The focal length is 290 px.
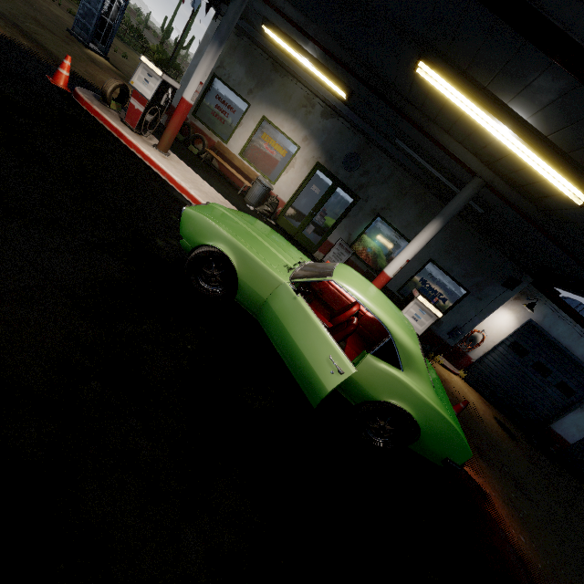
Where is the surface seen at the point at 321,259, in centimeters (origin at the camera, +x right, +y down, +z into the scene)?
(106, -115, 1041)

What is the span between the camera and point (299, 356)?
3359 mm

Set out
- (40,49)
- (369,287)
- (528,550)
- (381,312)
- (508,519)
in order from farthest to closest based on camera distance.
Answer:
(40,49)
(508,519)
(528,550)
(369,287)
(381,312)

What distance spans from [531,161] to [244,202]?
7.87 meters

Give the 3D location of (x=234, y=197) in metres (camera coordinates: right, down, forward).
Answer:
(-1.88, -3.12, 9.65)

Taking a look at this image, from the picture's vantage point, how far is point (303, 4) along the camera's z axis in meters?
5.41

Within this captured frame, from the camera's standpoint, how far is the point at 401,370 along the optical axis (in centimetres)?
370

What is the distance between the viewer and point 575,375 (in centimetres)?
1042

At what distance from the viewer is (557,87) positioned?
292cm

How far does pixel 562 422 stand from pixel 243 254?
1374 centimetres

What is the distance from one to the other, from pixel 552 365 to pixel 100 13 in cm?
2243

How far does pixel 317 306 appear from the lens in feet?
17.1

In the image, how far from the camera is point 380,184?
9.64 metres

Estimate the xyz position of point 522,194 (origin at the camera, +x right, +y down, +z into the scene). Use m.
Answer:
(4.35, -1.83, 5.51)

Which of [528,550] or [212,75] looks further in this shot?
[212,75]

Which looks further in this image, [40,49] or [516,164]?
[40,49]

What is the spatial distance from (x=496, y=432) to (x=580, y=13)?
10.0m

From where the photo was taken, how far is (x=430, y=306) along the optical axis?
620cm

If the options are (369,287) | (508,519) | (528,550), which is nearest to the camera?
(369,287)

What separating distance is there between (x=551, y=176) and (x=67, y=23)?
20999 millimetres

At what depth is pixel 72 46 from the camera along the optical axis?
11070mm

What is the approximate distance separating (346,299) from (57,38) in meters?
13.8

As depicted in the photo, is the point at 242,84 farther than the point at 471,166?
Yes
